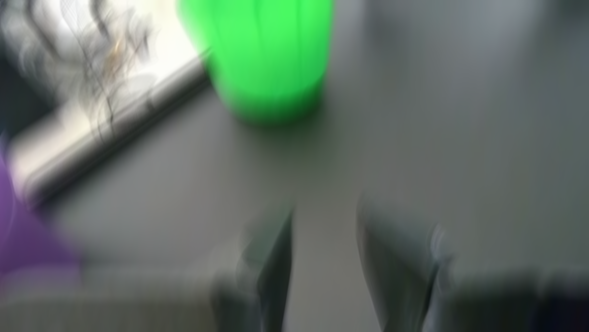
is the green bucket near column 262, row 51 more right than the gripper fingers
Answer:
Nope
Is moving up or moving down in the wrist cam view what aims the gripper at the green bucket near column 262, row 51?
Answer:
Up
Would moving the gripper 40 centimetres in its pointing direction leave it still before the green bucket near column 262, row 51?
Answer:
Nope
